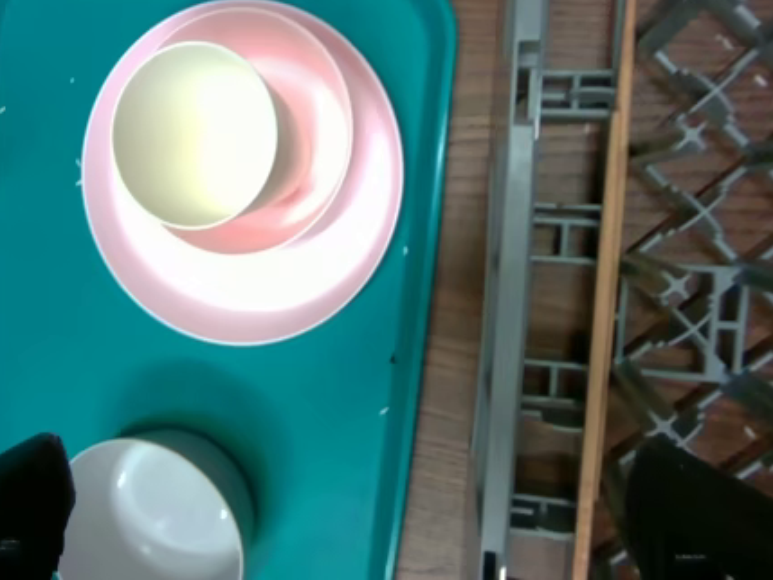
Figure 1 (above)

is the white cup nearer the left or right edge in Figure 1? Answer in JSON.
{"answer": "left"}
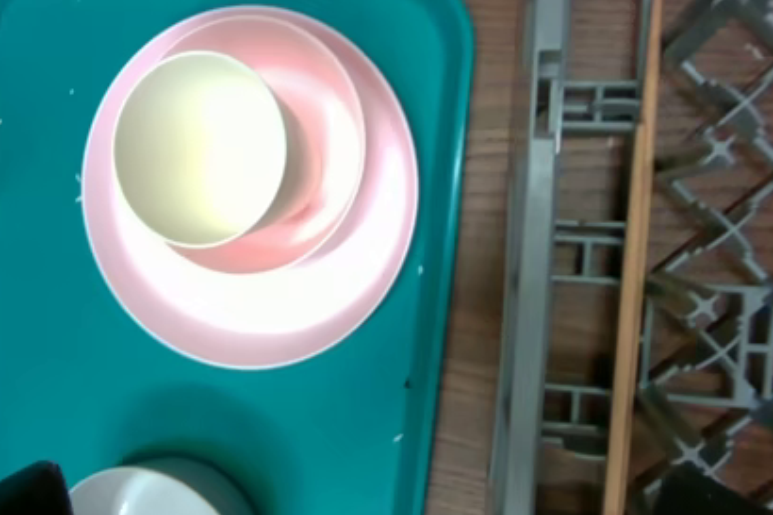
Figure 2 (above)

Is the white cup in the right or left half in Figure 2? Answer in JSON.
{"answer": "left"}
